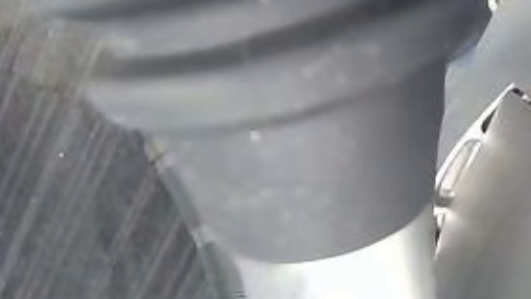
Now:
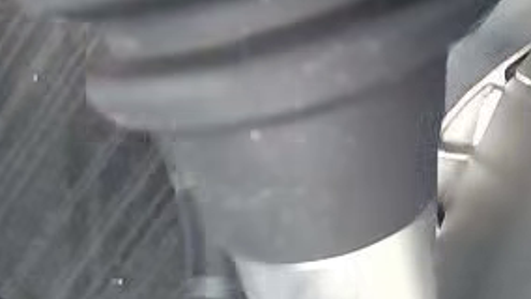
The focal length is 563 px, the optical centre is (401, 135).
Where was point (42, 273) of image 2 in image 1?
out of view
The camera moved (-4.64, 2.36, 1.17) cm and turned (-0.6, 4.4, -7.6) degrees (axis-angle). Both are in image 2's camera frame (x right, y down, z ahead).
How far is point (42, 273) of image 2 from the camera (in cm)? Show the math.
In image 1: out of view, so can't triangulate
Depth ≈ 67.5 cm
